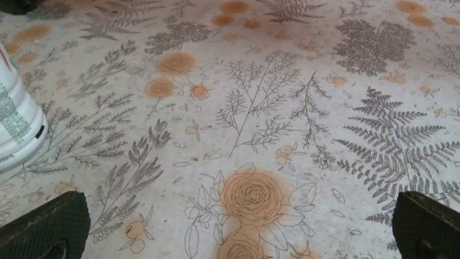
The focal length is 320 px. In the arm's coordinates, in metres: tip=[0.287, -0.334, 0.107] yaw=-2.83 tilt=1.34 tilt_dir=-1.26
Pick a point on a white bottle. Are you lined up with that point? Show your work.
White bottle: pixel (10, 122)
Going straight down, the gripper lands: below the picture
Error right in the picture ≈ -0.156 m
Error up in the picture ≈ 0.101 m
Picture right, in the arm's axes = (cos(yaw), sin(yaw)) = (cos(-2.83), sin(-2.83)) = (-0.952, -0.307)
Picture up, in the arm's axes = (-sin(yaw), cos(yaw)) = (0.307, -0.952)
Move = error right × picture right + error up × picture up = -0.156 × (-0.952, -0.307) + 0.101 × (0.307, -0.952) = (0.180, -0.048) m
Target = tip + move = (0.287, -0.334) + (0.180, -0.048) = (0.467, -0.382) m
Distance to move = √(0.180² + (-0.048)²) = 0.186 m
Lined up (within 0.02 m)? 0.186 ≥ 0.02, so no
